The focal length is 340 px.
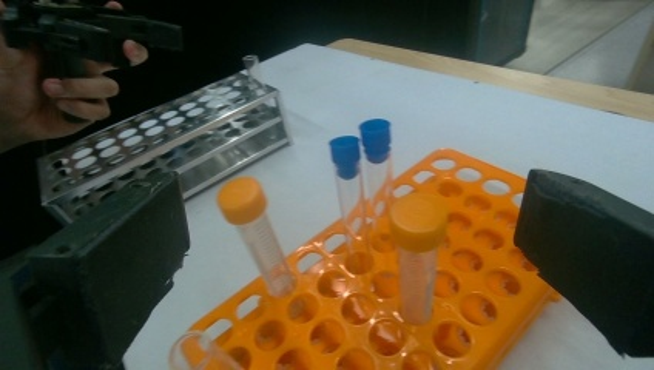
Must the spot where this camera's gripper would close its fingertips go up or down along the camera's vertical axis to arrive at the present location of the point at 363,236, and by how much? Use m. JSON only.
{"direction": "down", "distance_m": 0.023}

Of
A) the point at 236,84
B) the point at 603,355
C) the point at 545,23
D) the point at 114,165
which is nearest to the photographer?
the point at 603,355

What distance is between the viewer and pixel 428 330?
0.17 metres

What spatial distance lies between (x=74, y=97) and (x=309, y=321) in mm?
320

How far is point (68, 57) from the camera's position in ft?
1.01

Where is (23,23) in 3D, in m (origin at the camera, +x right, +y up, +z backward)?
(-0.247, 0.133, -0.273)

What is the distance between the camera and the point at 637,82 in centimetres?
127.2

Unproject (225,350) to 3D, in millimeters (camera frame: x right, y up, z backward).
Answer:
(-54, -89, -180)

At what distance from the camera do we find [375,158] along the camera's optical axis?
176 mm

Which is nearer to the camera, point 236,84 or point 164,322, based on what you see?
point 164,322

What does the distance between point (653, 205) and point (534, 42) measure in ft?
7.91

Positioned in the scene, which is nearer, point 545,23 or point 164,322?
point 164,322

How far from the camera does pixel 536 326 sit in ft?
0.68

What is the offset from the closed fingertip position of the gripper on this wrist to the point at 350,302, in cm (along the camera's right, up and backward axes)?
(0.5, -5.9, -7.9)

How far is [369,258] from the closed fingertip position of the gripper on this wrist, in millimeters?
106

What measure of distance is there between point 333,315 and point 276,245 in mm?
51

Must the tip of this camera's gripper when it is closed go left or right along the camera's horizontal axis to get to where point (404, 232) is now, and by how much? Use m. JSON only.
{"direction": "right", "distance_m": 0.019}

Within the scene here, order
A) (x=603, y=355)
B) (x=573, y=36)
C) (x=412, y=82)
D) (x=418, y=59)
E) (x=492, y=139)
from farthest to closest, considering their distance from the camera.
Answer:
(x=573, y=36) > (x=418, y=59) > (x=412, y=82) > (x=492, y=139) > (x=603, y=355)

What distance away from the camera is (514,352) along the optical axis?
19.8 centimetres

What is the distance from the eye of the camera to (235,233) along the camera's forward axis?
316mm

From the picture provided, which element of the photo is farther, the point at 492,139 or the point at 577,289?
the point at 492,139

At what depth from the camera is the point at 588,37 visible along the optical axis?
210.8 centimetres

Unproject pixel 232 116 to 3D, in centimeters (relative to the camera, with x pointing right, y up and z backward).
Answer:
(-9.8, 7.3, -35.2)

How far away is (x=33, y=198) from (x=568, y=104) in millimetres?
1603

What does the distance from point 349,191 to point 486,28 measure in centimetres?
174.6

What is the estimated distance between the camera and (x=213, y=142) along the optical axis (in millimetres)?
365

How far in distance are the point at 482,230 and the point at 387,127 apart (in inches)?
3.93
